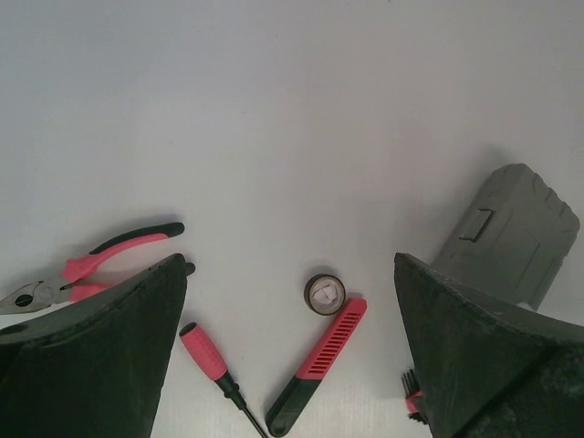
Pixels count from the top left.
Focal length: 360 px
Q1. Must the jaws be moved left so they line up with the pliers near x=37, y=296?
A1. Yes

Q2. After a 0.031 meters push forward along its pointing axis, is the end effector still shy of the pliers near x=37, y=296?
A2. Yes

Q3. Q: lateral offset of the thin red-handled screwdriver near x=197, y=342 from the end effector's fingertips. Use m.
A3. Left by 0.086 meters

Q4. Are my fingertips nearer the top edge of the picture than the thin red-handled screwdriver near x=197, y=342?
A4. Yes

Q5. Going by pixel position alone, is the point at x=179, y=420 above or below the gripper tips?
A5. Below

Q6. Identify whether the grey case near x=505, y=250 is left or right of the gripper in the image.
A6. Right

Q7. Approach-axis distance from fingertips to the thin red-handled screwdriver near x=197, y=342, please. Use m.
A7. 0.040 meters

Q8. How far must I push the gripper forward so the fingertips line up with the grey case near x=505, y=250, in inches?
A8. 5.4 inches

